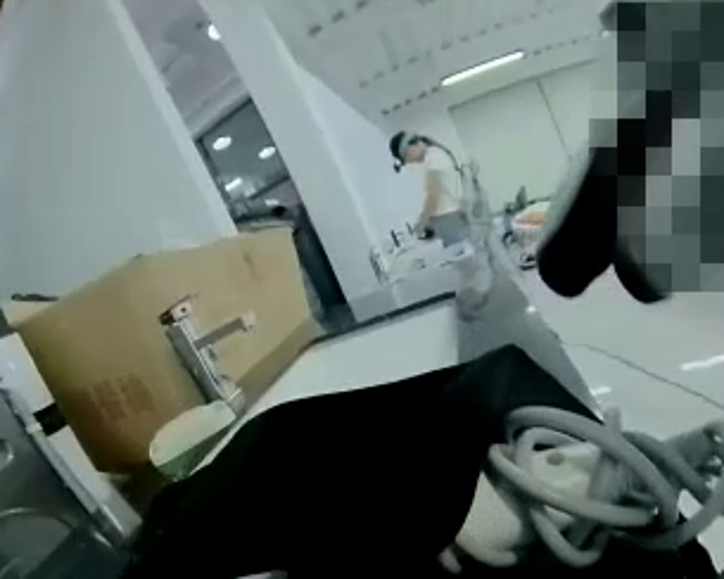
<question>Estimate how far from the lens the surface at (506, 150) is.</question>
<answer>230.6 in</answer>
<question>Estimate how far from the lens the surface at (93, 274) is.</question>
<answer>50.2 in</answer>
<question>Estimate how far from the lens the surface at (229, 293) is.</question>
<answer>27.2 in</answer>
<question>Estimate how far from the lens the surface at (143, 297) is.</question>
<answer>21.6 in</answer>
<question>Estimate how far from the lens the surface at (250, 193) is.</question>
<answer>190.9 in</answer>
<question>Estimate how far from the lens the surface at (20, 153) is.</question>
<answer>48.5 in</answer>
